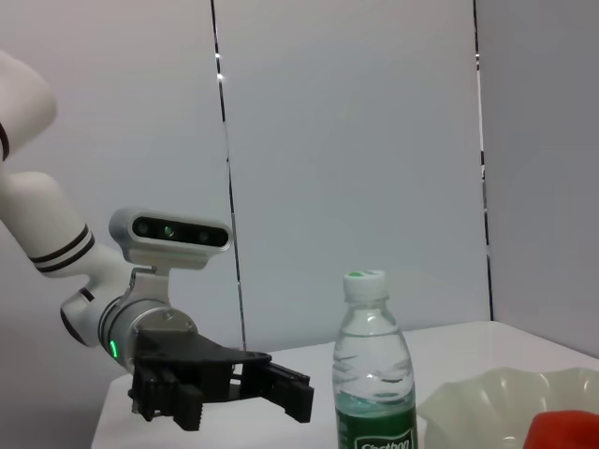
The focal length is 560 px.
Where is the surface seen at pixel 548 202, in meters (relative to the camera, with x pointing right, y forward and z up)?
(0.332, 0.780, 0.032)

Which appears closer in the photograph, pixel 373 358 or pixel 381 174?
pixel 373 358

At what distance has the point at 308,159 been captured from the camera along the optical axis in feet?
2.87

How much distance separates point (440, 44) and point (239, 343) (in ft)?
1.86

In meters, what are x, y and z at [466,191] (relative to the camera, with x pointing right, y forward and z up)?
(0.261, 0.924, 0.056)

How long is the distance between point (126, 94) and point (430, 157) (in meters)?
0.47

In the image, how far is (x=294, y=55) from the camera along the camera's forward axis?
33.86 inches

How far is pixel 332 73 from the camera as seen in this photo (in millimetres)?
872

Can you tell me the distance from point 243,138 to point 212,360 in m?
0.53

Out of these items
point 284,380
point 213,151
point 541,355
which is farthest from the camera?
point 213,151

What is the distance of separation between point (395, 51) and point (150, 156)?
1.340ft

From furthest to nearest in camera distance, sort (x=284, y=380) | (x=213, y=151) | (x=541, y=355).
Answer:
(x=213, y=151) → (x=541, y=355) → (x=284, y=380)

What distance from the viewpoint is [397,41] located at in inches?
34.95

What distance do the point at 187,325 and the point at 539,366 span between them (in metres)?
0.46

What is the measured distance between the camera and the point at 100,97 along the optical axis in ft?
2.65

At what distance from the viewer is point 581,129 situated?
2.323 ft

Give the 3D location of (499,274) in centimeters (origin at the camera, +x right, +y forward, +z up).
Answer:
(30.9, 91.1, -7.8)

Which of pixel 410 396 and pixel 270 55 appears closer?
pixel 410 396

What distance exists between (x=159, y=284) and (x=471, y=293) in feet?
1.97

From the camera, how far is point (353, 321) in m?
0.41

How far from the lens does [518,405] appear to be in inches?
20.23

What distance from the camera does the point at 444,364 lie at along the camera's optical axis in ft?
2.43
